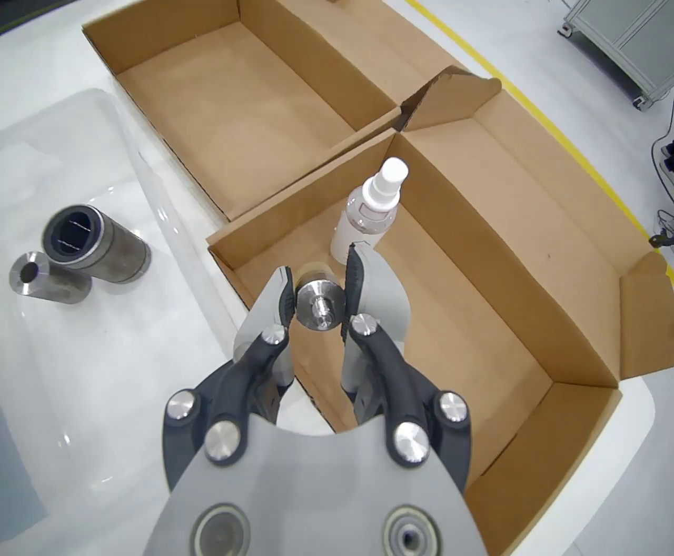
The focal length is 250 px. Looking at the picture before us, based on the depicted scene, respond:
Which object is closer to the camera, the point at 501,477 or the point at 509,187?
the point at 501,477

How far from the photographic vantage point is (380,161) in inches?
11.07

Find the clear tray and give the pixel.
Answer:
[132, 336]

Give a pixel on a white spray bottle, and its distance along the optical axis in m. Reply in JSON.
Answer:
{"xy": [370, 208], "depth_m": 0.167}

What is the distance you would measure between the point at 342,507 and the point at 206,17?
0.52 metres

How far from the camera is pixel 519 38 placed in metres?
1.61

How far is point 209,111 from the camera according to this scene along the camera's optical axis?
1.026ft

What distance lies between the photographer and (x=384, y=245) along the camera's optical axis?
283mm

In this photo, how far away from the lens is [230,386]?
0.07 meters

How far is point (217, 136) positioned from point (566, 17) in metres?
3.12

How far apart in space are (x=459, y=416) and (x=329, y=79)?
1.200ft

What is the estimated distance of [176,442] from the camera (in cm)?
6.2

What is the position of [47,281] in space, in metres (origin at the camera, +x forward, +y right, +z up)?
(0.197, -0.232, -0.014)

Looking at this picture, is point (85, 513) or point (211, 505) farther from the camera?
point (85, 513)

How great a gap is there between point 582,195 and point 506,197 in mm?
155

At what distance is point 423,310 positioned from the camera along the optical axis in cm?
26.6

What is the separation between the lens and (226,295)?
0.840 ft

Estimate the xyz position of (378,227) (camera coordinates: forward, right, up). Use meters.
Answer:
(0.184, 0.038, 0.028)
